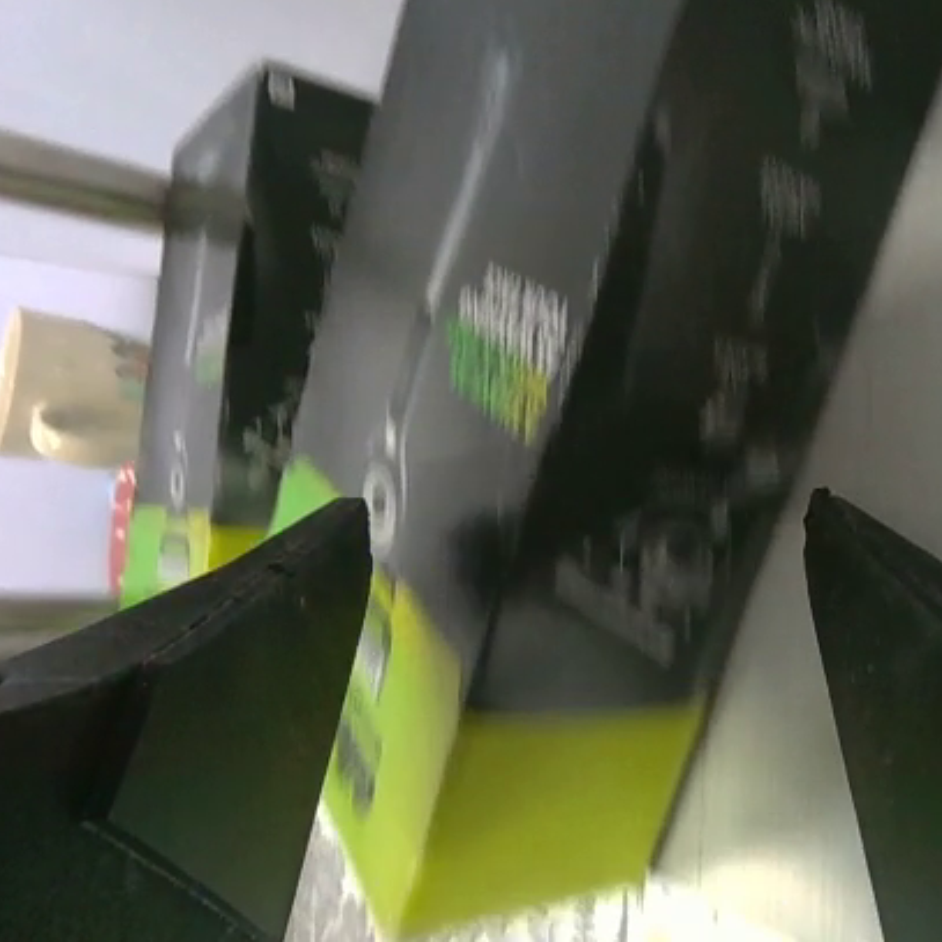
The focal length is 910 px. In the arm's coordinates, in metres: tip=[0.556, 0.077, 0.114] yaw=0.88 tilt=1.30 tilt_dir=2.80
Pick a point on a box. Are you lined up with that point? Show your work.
Box: at (676, 38)
Where the gripper would land if lowered straight down: (589, 513)
Offset right in the picture: about 0.041 m
Offset up in the picture: about 0.059 m
Picture right, in the arm's axes = (cos(yaw), sin(yaw)) = (cos(0.88), sin(0.88)) = (0.637, 0.771)
Picture up, in the arm's axes = (-sin(yaw), cos(yaw)) = (-0.771, 0.637)
Move = offset right * picture right + offset up * picture up = 0.041 * (0.637, 0.771) + 0.059 * (-0.771, 0.637) = (-0.019, 0.069) m
Goal = tip + move = (0.556, 0.077) + (-0.019, 0.069) = (0.537, 0.146) m
Length of the move = sqrt((-0.019)^2 + 0.069^2) = 0.072 m
Lined up (within 0.02 m)? 0.072 >= 0.02, so no
